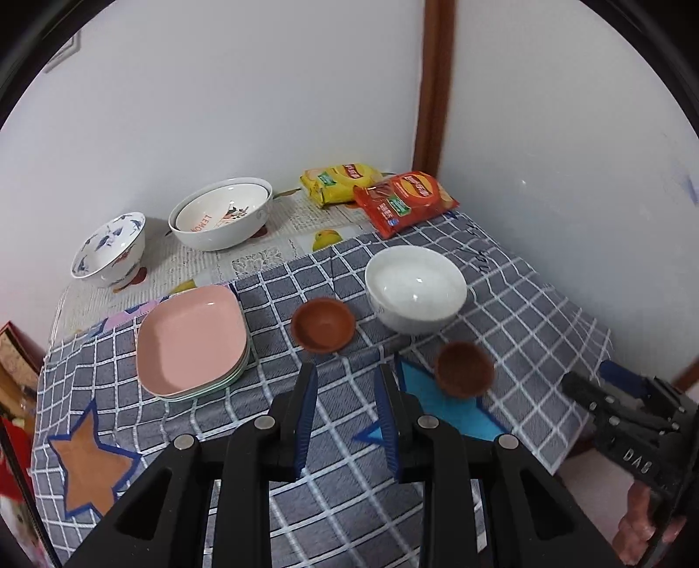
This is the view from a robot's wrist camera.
**Question:** For this image, determine the depth of the point at (495,122).
A: 156.1 cm
B: 22.0 cm
C: 42.2 cm
D: 81.2 cm
**Answer:** C: 42.2 cm

**Question:** How far away from the viewer does the point at (563,230) sit?
A: 19.4 cm
B: 9.5 cm
C: 81.0 cm
D: 39.6 cm
**Answer:** D: 39.6 cm

**Question:** Guess how far the point at (177,181) is from the lens.
A: 174.2 cm
B: 42.4 cm
C: 85.9 cm
D: 20.9 cm
**Answer:** B: 42.4 cm

**Question:** Which is closer to where the photo was taken from, the point at (343,472) or the point at (452,91)?
A: the point at (343,472)
B: the point at (452,91)
**Answer:** A: the point at (343,472)

**Question:** What's the distance to the point at (271,240) from the camera position?
A: 21.7 cm
B: 43.2 cm
C: 30.6 cm
**Answer:** B: 43.2 cm

**Question:** Need depth of the point at (471,88) from the camera.
A: 75.1 cm
B: 133.6 cm
C: 237.7 cm
D: 42.2 cm
**Answer:** D: 42.2 cm

